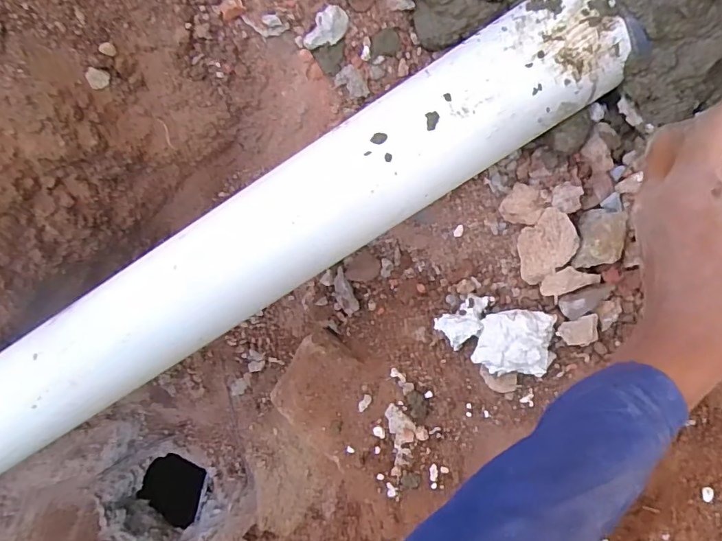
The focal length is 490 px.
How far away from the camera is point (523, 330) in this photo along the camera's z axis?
0.392 meters

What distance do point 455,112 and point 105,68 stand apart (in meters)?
0.299

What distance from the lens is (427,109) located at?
0.337m

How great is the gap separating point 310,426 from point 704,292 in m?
0.367

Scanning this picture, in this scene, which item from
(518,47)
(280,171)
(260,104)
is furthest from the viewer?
(260,104)

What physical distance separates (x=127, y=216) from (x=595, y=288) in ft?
1.547

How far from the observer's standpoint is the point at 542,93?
335 mm

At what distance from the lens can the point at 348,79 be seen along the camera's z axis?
0.420m

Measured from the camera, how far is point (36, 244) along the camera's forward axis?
0.473 metres

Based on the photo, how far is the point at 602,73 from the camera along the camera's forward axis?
0.336 meters

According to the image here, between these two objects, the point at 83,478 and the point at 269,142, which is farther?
the point at 83,478

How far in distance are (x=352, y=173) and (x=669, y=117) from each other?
0.226 m

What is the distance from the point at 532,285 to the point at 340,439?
0.235 metres

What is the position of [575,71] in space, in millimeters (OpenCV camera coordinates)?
(145, -135, 331)

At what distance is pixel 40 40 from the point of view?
39.8 centimetres

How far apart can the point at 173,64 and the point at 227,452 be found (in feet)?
2.177

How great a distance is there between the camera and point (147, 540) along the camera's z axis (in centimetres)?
83.6

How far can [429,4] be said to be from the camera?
0.385 metres

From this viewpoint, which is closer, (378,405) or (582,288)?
(582,288)

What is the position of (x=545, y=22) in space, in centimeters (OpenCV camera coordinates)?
(12.3, -16.5, 32.6)

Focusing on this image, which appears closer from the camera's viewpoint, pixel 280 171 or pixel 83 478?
pixel 280 171

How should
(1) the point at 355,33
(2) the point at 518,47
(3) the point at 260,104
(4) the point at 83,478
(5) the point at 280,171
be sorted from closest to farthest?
(2) the point at 518,47, (5) the point at 280,171, (1) the point at 355,33, (3) the point at 260,104, (4) the point at 83,478

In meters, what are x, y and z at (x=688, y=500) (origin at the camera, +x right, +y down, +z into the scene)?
(0.214, 0.151, 0.319)
